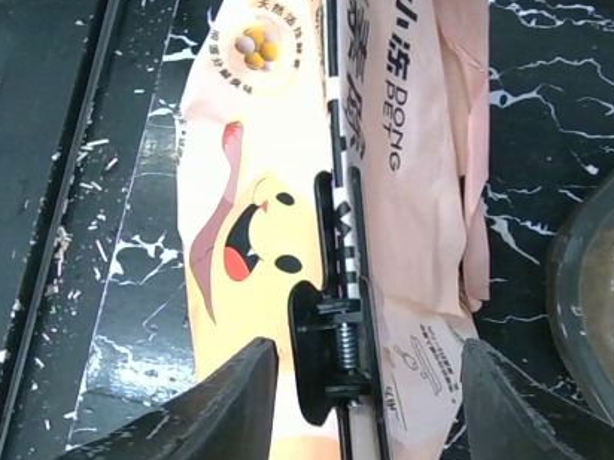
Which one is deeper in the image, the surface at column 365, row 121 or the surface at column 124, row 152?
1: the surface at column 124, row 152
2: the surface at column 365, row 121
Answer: 1: the surface at column 124, row 152
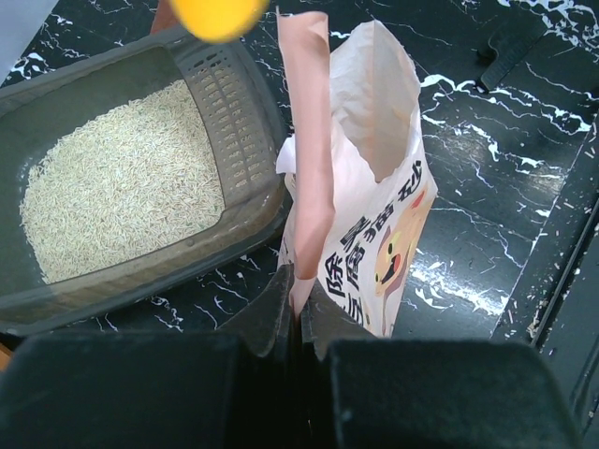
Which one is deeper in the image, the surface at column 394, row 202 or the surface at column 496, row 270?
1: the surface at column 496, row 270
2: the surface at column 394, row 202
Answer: 1: the surface at column 496, row 270
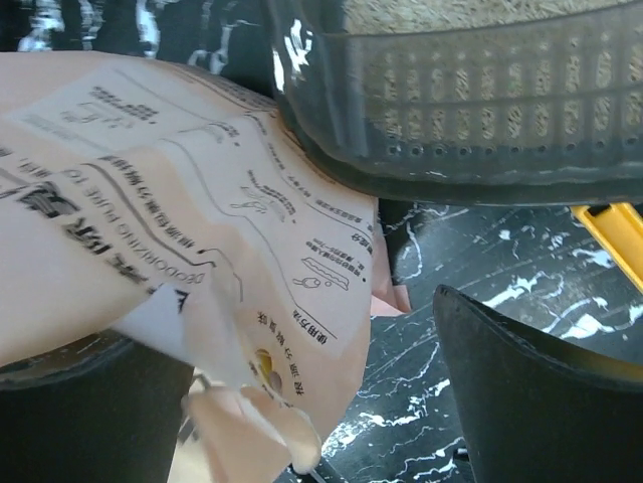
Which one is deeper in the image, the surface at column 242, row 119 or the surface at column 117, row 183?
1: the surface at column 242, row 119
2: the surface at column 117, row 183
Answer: 1: the surface at column 242, row 119
